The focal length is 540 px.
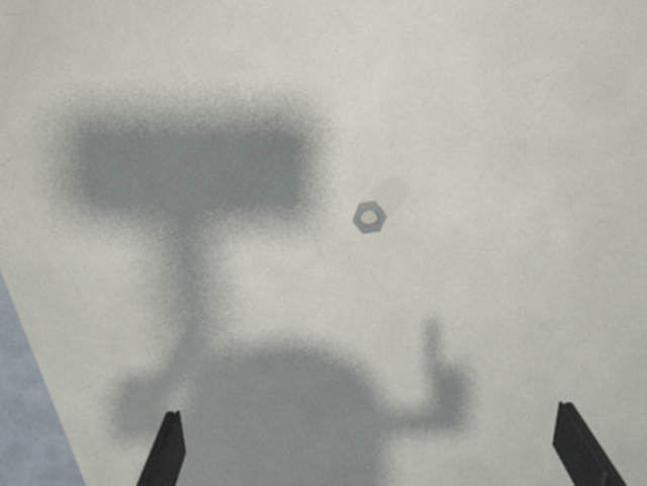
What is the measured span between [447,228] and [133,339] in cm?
24.6

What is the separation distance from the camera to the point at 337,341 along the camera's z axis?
41.2 cm

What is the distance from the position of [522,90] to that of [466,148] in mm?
49

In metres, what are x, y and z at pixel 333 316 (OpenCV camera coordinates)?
(0.007, 0.055, 0.404)

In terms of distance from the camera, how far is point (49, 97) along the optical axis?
346mm

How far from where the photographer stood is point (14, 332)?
3.908 feet

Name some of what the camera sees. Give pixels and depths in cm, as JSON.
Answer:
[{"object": "nut", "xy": [371, 226], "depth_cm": 37.3}]

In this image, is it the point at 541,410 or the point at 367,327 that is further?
the point at 541,410

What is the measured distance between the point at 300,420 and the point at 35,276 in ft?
0.747

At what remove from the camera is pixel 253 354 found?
0.415m

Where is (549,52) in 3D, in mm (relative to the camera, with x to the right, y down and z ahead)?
(141, -119, 340)

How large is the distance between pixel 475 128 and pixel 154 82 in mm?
209

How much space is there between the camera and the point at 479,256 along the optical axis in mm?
388

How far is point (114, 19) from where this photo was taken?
331mm

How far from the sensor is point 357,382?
425 mm

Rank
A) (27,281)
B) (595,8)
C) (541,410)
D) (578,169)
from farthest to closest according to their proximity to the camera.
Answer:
(541,410) → (27,281) → (578,169) → (595,8)

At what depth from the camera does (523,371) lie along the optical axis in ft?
1.387

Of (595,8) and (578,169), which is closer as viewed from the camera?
(595,8)
